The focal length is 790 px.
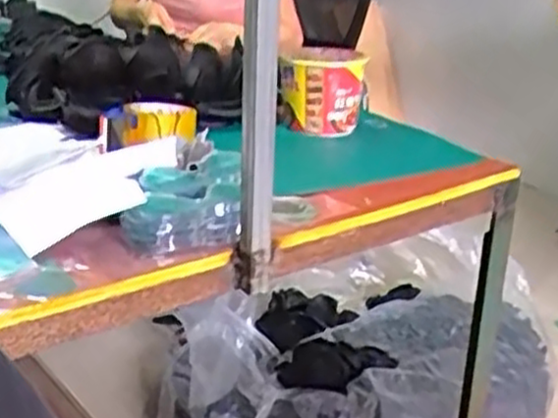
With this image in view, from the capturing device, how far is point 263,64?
2.404ft

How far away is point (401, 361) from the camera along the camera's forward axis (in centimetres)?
176.0

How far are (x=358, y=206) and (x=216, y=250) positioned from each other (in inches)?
8.87

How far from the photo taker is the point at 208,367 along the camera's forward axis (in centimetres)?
177.6

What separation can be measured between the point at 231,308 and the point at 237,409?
1.178 ft

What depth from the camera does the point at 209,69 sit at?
1237mm

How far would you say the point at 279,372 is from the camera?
5.899ft

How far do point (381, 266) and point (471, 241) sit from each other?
15.22 inches

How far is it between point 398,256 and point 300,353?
66.0 centimetres

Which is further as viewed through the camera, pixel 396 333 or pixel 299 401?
pixel 396 333

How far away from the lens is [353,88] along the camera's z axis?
1164mm

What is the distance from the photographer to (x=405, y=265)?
2.331 metres

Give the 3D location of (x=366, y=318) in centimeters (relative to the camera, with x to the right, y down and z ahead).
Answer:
(23.2, 28.9, 207.3)

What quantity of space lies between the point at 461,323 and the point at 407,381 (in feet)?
0.895

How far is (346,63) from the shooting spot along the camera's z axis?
118.4 centimetres

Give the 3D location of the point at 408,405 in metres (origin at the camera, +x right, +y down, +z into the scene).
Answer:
(0.260, 0.396, 1.583)

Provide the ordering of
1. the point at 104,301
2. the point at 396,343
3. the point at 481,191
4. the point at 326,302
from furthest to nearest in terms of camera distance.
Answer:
the point at 326,302 → the point at 396,343 → the point at 481,191 → the point at 104,301

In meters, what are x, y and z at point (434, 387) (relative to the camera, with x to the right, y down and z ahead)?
(0.325, 0.372, 1.642)

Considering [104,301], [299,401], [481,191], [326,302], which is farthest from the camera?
[326,302]

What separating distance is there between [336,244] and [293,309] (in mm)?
1155

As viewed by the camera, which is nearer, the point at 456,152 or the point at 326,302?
the point at 456,152

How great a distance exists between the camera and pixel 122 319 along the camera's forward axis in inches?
30.44

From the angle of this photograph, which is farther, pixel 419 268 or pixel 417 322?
pixel 419 268
